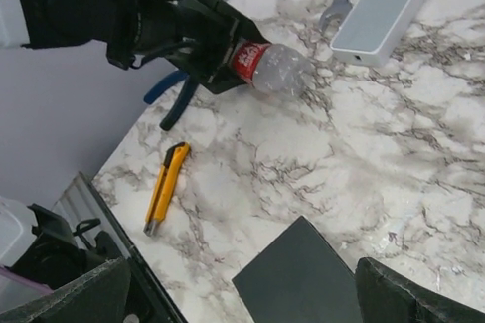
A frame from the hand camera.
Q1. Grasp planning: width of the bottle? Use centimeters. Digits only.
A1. 6

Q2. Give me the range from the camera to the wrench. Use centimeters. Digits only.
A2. 50

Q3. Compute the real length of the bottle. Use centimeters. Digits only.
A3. 10

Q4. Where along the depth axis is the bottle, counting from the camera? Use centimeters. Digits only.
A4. 47

